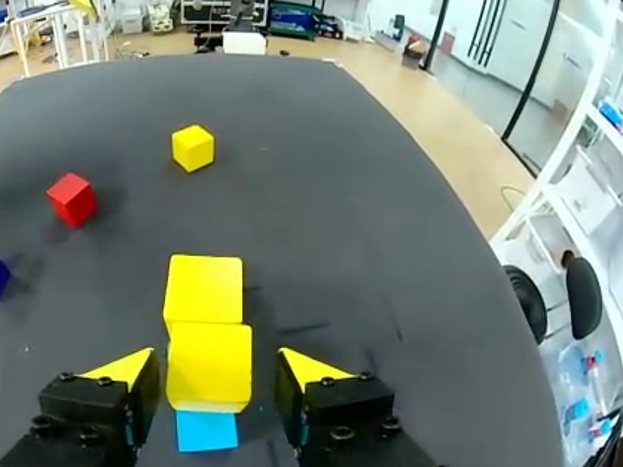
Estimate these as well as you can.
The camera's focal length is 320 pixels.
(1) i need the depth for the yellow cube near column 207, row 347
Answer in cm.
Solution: 10.5 cm from the camera.
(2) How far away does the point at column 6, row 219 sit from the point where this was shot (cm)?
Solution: The point at column 6, row 219 sits about 18.9 cm away.
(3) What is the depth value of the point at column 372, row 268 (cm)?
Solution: Around 26.0 cm.
